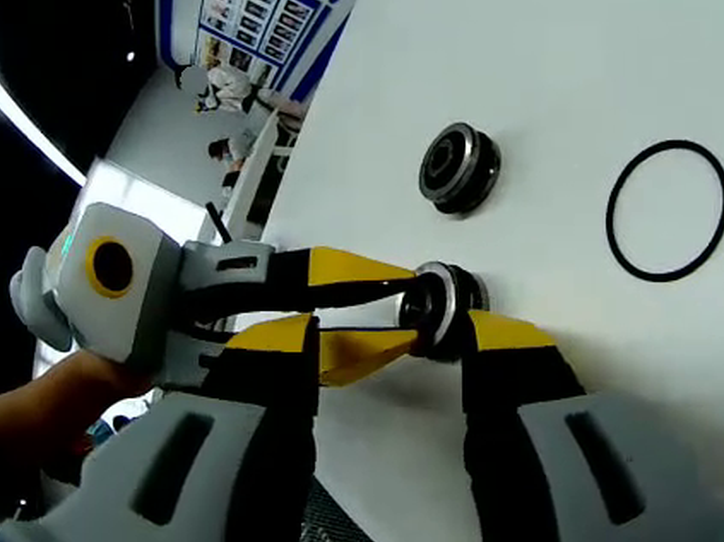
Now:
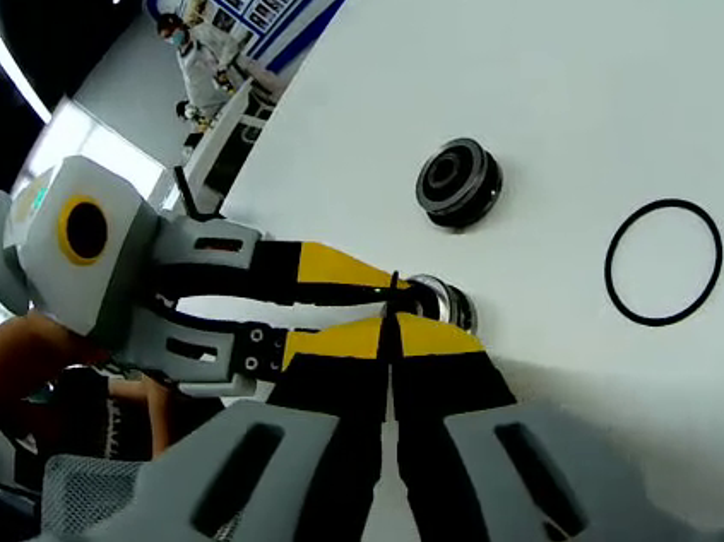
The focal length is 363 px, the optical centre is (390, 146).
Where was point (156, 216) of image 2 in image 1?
[179, 247]
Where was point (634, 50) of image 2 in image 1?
[608, 0]
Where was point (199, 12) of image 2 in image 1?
[214, 55]
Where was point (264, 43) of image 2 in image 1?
[284, 73]
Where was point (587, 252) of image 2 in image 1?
[588, 212]
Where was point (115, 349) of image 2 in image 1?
[153, 372]
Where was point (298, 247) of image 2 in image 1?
[307, 253]
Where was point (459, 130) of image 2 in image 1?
[454, 118]
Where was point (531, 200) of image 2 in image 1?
[528, 172]
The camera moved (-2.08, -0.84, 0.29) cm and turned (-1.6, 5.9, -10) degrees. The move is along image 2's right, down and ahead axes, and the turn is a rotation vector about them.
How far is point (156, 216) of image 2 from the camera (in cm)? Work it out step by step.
Same point in image 1: (179, 247)
Lens distortion: too large to triangulate
Depth ≈ 15.2 cm
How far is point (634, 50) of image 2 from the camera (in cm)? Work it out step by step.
Same point in image 1: (608, 0)
Lens distortion: too large to triangulate
Depth ≈ 14.5 cm
